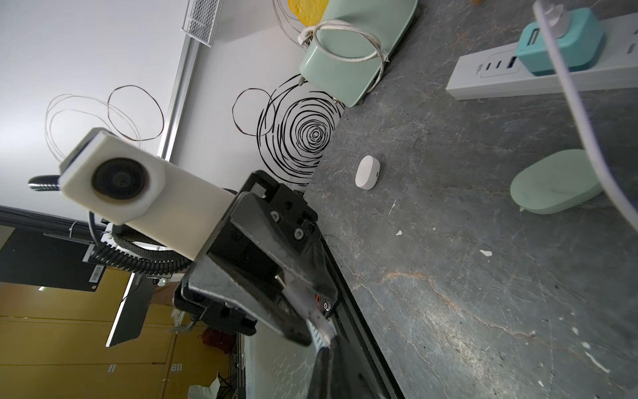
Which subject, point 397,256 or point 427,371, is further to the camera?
point 397,256

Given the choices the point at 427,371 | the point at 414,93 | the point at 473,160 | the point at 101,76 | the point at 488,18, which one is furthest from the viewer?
the point at 101,76

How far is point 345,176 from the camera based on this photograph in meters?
0.526

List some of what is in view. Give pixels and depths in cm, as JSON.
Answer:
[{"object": "small white case", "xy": [368, 172], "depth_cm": 43.0}, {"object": "mint green case", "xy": [555, 183], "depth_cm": 20.3}]

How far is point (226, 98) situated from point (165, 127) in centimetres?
18.6

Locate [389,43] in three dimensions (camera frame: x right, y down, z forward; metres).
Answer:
(0.164, -0.317, 0.486)

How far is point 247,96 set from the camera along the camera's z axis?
26.02 inches

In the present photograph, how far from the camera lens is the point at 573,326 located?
178mm

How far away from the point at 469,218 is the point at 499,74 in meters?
0.159

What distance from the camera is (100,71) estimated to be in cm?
54.5

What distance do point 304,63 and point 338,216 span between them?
1.131 feet

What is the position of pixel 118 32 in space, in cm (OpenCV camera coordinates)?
(-46.0, -36.4, 52.3)

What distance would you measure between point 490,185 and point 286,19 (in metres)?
0.627

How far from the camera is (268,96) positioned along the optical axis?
2.214ft

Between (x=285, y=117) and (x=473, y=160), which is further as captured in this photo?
(x=285, y=117)

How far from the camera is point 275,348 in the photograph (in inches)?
18.83

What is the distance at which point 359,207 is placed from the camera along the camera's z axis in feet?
1.445

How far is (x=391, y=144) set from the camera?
1.404 ft
